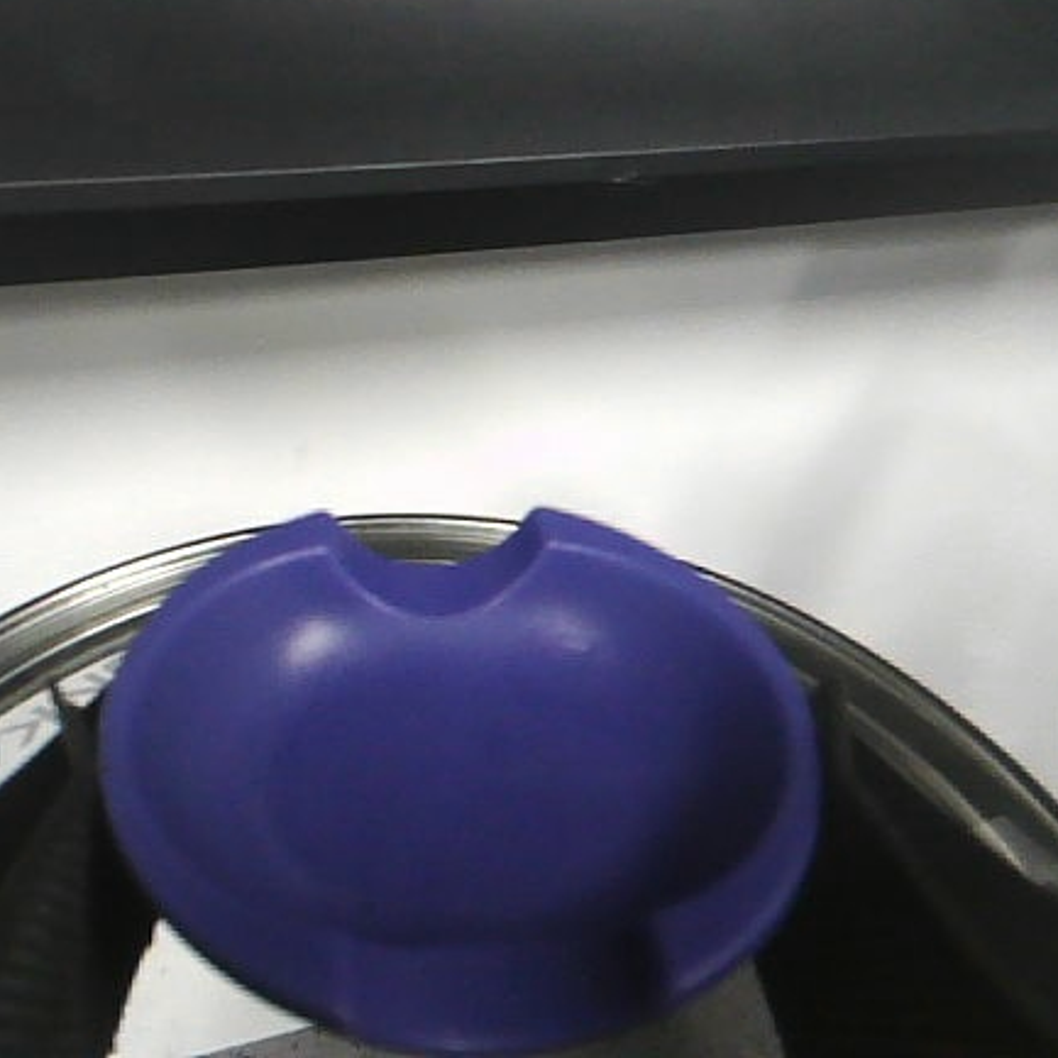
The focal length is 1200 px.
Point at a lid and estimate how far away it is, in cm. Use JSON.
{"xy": [453, 790], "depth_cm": 11.2}
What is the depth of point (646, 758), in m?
0.114
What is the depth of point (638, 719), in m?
0.117
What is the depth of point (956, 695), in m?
0.485
